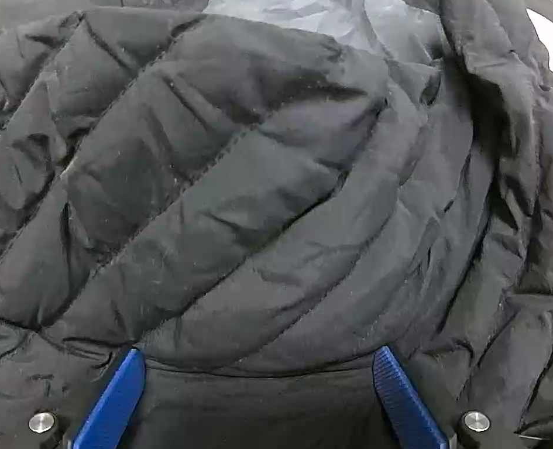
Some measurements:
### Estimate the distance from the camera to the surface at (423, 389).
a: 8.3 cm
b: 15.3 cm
a: 8.3 cm

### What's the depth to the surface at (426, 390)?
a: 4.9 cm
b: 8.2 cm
b: 8.2 cm

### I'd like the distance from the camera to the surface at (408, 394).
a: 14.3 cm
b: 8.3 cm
b: 8.3 cm

